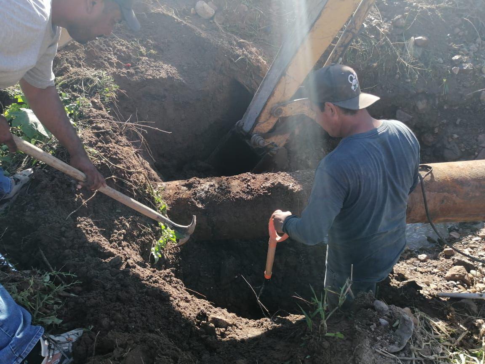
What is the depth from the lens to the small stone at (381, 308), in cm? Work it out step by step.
Opposite edges: (373, 307), (388, 307)
Physical size across the view: about 9.5 cm
Size in the image = 388 - 373 = 15 px
Focal length: about 330 px
Distance = focal length * physical size / size in the image = 330 * 9.5 / 15 = 209.0 cm
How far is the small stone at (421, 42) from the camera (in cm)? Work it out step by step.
Opposite edges: (413, 41), (428, 41)
Physical size across the view: about 22.4 cm
Size in the image = 428 - 413 = 15 px
Distance = focal length * physical size / size in the image = 330 * 22.4 / 15 = 492.8 cm
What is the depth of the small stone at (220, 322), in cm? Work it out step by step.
Opposite edges: (209, 318), (230, 325)
Physical size across the view: about 17.3 cm
Size in the image = sqrt((230 - 209)^2 + (325 - 318)^2) = 22 px
Distance = focal length * physical size / size in the image = 330 * 17.3 / 22 = 259.5 cm
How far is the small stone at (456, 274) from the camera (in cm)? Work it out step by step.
Opposite edges: (444, 277), (470, 280)
Physical size across the view: about 23.9 cm
Size in the image = sqrt((470 - 444)^2 + (280 - 277)^2) = 26 px
Distance = focal length * physical size / size in the image = 330 * 23.9 / 26 = 303.3 cm
